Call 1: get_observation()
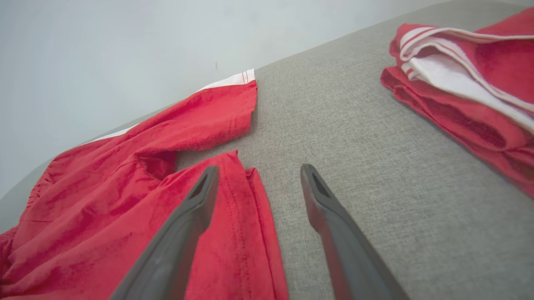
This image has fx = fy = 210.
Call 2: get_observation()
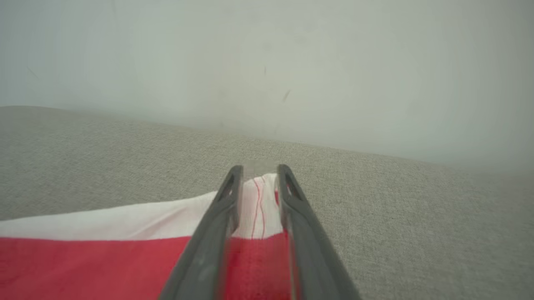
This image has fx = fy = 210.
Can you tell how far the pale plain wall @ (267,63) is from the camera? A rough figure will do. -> ~307 mm
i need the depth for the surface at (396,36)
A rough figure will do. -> ~246 mm
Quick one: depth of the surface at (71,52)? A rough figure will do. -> ~379 mm
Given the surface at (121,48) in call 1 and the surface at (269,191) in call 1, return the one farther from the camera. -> The surface at (121,48) in call 1
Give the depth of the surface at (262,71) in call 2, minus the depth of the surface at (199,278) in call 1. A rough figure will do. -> 196 mm
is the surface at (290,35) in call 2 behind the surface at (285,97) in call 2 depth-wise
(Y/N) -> N
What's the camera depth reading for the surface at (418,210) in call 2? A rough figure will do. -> ~127 mm
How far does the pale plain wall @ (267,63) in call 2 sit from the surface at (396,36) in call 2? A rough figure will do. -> ~170 mm
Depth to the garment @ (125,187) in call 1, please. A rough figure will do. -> ~157 mm
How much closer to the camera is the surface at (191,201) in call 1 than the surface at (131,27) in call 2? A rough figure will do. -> 244 mm
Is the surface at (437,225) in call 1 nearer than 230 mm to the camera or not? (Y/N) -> Y
